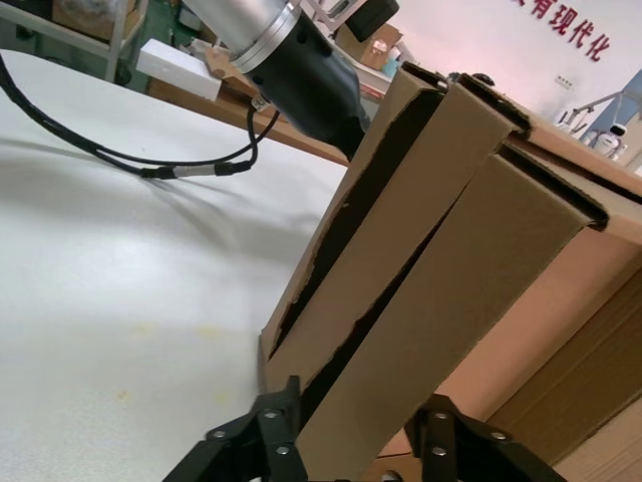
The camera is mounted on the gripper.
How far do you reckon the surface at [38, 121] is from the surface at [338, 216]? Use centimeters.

35.7 cm

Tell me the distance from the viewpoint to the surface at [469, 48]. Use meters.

5.047 m, roughly.

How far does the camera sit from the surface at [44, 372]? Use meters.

I'd say 0.239 m.

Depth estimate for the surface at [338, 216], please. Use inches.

That's 9.2 in.

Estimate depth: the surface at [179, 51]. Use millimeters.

1562 mm or so.

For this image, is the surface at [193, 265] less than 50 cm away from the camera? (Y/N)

Y

